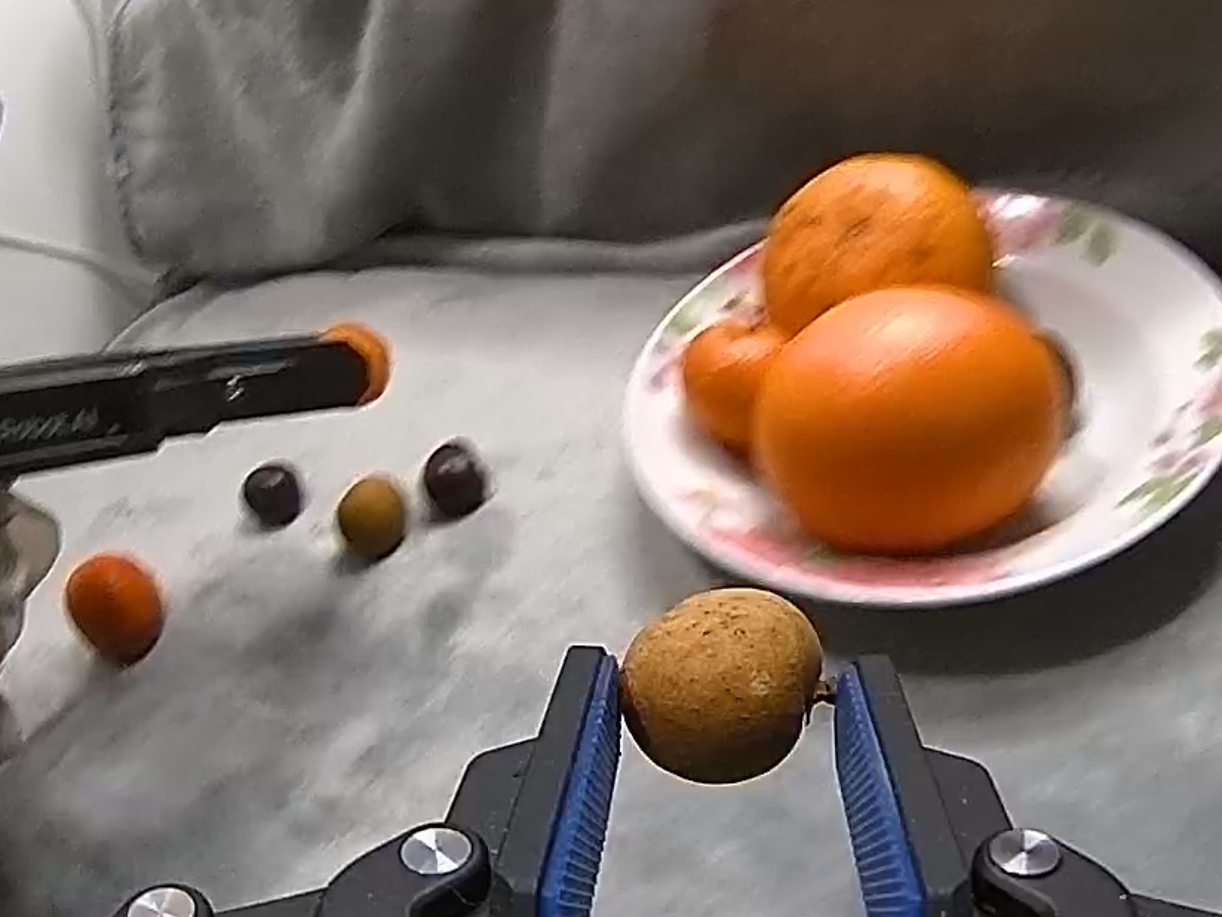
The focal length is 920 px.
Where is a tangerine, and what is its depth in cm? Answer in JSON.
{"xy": [912, 417], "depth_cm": 19.5}
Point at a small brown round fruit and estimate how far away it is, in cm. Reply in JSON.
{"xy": [714, 678], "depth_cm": 11.5}
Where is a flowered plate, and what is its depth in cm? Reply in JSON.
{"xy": [1151, 330], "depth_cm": 24.9}
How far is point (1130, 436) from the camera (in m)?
0.23
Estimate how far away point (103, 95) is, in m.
0.47
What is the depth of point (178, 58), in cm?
42.0
